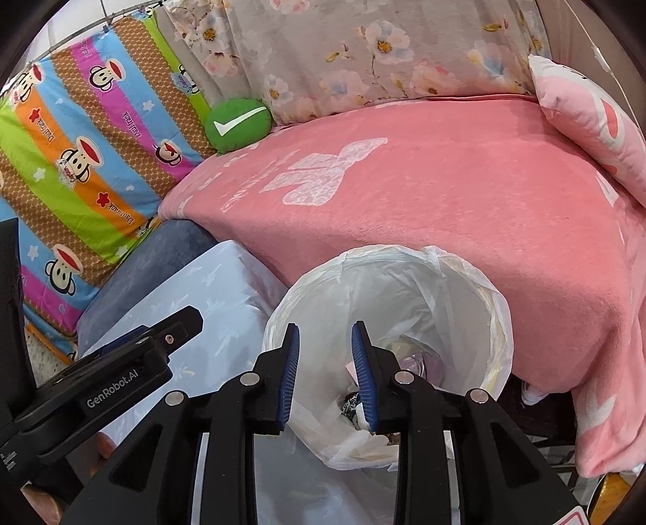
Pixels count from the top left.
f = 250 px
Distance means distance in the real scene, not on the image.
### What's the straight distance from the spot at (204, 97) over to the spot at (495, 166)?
approx. 53.8 in

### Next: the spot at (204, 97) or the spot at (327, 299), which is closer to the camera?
the spot at (327, 299)

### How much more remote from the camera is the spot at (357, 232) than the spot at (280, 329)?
approx. 1.8 in

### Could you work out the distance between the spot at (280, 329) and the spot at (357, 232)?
approx. 6.3 in

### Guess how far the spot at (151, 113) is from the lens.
approx. 30.5 in

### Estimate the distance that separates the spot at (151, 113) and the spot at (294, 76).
approx. 27.0 in

